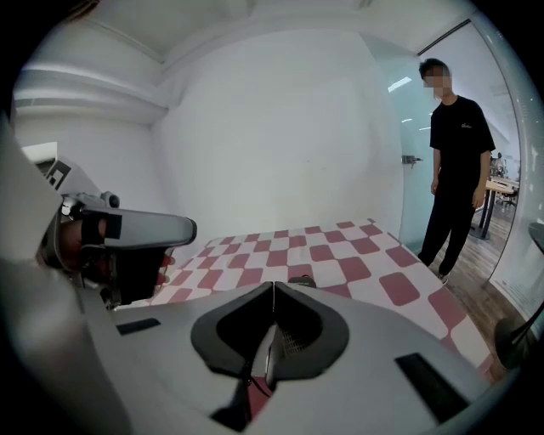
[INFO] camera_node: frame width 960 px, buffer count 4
checking depth order, the spot at (338, 286) or the spot at (273, 219) nearer the camera? Return JSON. -> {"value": "spot at (338, 286)"}
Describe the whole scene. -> A robot gripper points out over a table with a red and white checked covering, with another robotic arm at the left. A person in black clothes stands by a glass door on the right. The walls are white, and part of another room shows through the doorway.
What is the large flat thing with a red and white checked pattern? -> It is a checked cloth covering a table.
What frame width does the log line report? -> 960 px
How much distance separates the camera from the cloth at (339, 246)? Give it in cm. Roughly is fine. Return JSON. -> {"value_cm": 38}
what's the real distance the spot at (262, 203) to the spot at (281, 272)
Give it in cm. Roughly is fine. Return JSON. -> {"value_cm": 84}
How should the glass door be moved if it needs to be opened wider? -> Gently, by its handle.
Report the point-to-point distance between the spot at (259, 156) and the cloth at (339, 246). Give it in cm. Roughly is fine. Return JSON. -> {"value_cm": 92}
